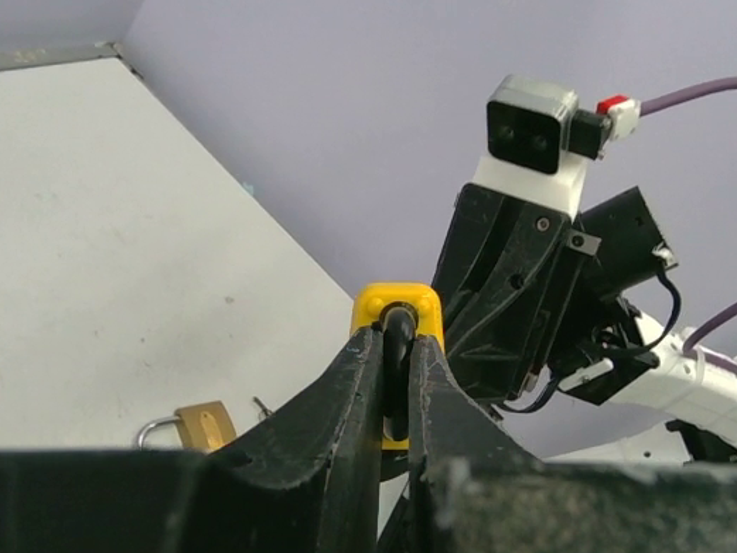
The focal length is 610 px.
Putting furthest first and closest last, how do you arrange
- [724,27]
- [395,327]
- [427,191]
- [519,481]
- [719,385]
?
1. [427,191]
2. [724,27]
3. [719,385]
4. [395,327]
5. [519,481]

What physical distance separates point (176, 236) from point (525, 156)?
22.31 inches

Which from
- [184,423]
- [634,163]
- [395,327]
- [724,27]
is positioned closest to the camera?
[395,327]

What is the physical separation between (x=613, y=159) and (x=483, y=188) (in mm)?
538

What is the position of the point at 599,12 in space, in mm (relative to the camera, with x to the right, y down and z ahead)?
(276, -316, 706)

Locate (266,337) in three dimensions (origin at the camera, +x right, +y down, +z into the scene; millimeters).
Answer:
(-123, 75, 770)

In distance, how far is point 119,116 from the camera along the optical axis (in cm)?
84.6

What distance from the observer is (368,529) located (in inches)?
4.03

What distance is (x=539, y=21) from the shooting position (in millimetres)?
732

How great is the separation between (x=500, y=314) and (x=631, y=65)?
1.866 feet

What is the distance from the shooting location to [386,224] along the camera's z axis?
36.26 inches

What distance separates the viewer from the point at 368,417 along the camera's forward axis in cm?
10.0

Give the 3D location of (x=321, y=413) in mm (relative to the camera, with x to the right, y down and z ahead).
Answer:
(-7, 21, 93)

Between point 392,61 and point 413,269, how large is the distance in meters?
0.303

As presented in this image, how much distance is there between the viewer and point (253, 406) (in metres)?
0.696

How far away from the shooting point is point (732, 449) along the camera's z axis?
0.508m

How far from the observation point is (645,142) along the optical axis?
29.33 inches

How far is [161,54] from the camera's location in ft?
3.115

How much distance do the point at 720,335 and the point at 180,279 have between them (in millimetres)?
722

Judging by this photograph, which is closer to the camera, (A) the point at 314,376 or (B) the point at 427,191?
(A) the point at 314,376

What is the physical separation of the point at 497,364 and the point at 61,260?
0.530 meters

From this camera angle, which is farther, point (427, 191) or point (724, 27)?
point (427, 191)

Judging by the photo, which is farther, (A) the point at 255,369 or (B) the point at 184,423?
(A) the point at 255,369
